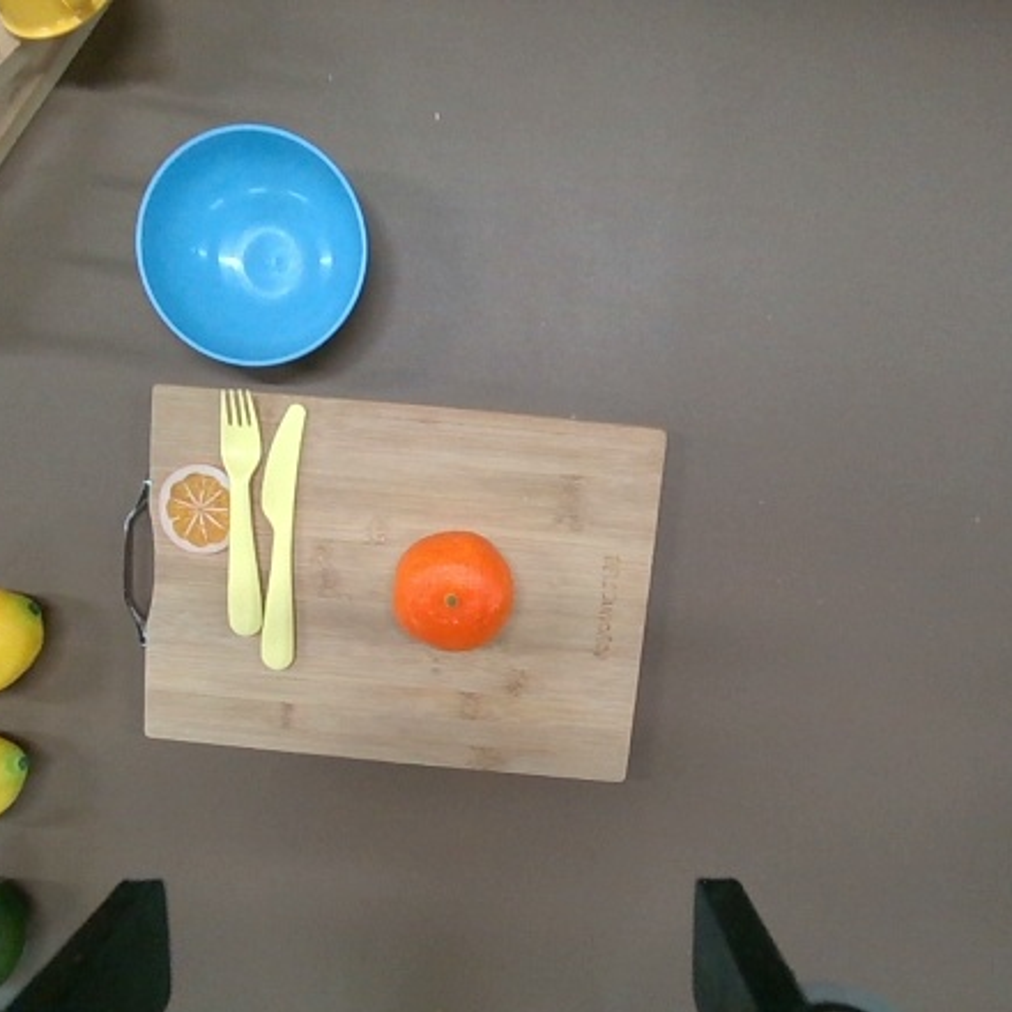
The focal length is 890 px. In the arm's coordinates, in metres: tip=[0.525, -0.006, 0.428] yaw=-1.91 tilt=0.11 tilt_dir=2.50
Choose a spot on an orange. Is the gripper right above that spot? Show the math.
Orange: pixel (454, 580)
Going straight down, the gripper lands at: (495, 532)
Gap right in the picture ≈ -0.023 m
Gap up in the picture ≈ -0.019 m
Picture right, in the arm's axes = (cos(yaw), sin(yaw)) = (cos(-1.91), sin(-1.91)) = (-0.333, -0.943)
Picture up, in the arm's axes = (-sin(yaw), cos(yaw)) = (0.943, -0.333)
Move = gap right * picture right + gap up * picture up = -0.023 * (-0.333, -0.943) + (-0.019) * (0.943, -0.333) = (-0.010, 0.028) m
Target = tip + move = (0.525, -0.006) + (-0.010, 0.028) = (0.515, 0.022) m
Length of the move = sqrt((-0.010)^2 + 0.028^2) = 0.030 m
Lined up (within 0.02 m)? 0.030 >= 0.02, so no
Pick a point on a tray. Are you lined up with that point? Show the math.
Tray: pixel (562, 493)
Going straight down, the gripper lands at: (495, 532)
Gap right in the picture ≈ 0.042 m
Gap up in the picture ≈ 0.024 m
Picture right, in the arm's axes = (cos(yaw), sin(yaw)) = (cos(-1.91), sin(-1.91)) = (-0.333, -0.943)
Picture up, in the arm's axes = (-sin(yaw), cos(yaw)) = (0.943, -0.333)
Move = gap right * picture right + gap up * picture up = 0.042 * (-0.333, -0.943) + 0.024 * (0.943, -0.333) = (0.009, -0.048) m
Target = tip + move = (0.525, -0.006) + (0.009, -0.048) = (0.534, -0.054) m
Length of the move = sqrt(0.009^2 + (-0.048)^2) = 0.049 m
Lined up (within 0.02 m)? 0.049 >= 0.02, so no
